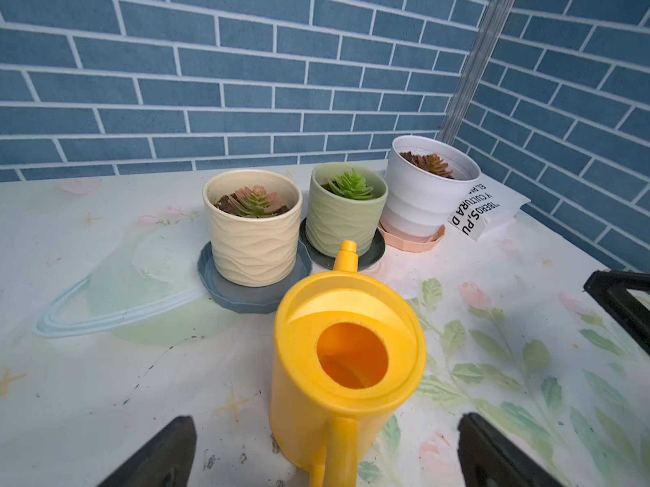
### What's the depth of the spot at (107, 38) in this frame, in cm?
40.6 cm

### From this vantage point, how far off is the spot at (186, 158), in cm?
54.1 cm

### How far is the spot at (102, 188) from me, looking through this camera, in cm?
43.6 cm

